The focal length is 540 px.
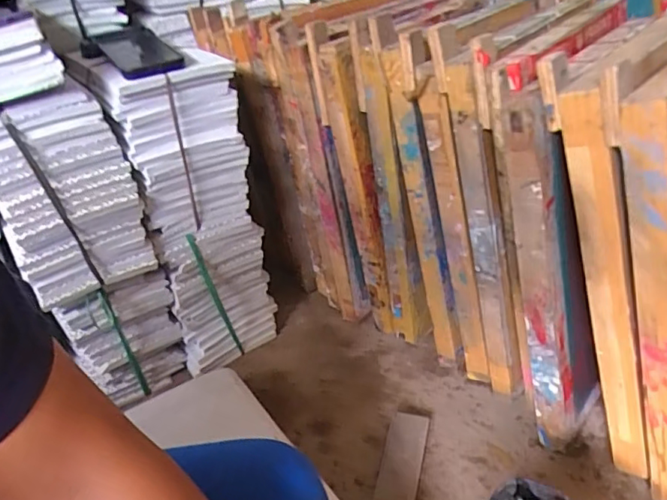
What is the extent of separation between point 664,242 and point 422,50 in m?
0.333

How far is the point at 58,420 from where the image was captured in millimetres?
322

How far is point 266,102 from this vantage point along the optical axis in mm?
827

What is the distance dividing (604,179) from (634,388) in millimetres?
243

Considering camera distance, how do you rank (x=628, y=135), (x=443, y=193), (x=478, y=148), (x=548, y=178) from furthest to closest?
(x=443, y=193) → (x=478, y=148) → (x=548, y=178) → (x=628, y=135)

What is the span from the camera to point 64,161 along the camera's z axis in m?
0.631

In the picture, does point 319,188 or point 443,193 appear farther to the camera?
point 319,188

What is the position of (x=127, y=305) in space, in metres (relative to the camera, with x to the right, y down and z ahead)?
(-0.286, 0.076, 0.750)

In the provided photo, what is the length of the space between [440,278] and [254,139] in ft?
1.273

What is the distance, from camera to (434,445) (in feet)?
2.385

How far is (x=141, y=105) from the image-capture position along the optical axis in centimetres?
64.8

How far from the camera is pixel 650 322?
0.527 metres

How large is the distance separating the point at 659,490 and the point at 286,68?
2.265ft

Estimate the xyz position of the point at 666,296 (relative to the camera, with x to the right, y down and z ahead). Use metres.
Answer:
(0.308, 0.043, 0.500)

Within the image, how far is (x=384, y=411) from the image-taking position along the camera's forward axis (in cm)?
78.4

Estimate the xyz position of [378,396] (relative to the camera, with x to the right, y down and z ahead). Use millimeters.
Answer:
(67, 218, 810)

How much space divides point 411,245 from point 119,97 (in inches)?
17.17

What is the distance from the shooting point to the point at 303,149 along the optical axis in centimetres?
81.5

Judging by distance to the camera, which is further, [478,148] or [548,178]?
[478,148]

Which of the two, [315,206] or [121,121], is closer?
[121,121]

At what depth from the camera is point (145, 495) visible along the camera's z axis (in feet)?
1.133

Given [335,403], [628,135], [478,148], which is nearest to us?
[628,135]

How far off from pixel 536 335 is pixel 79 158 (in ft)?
1.885
